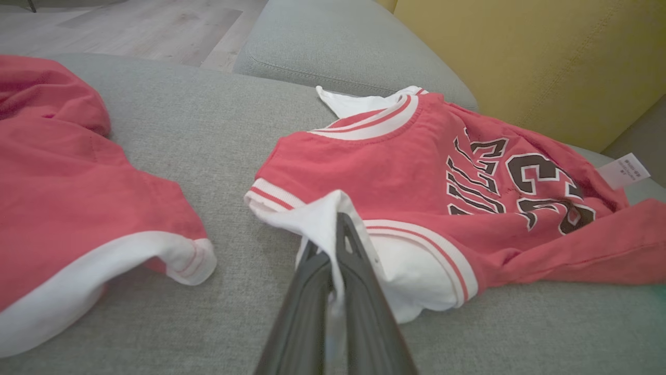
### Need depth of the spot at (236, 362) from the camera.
11.4cm

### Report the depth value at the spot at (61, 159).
13.3cm

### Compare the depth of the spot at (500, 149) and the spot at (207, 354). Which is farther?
the spot at (500, 149)

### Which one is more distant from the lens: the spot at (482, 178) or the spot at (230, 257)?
the spot at (482, 178)

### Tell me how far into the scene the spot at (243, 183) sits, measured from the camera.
18.1cm

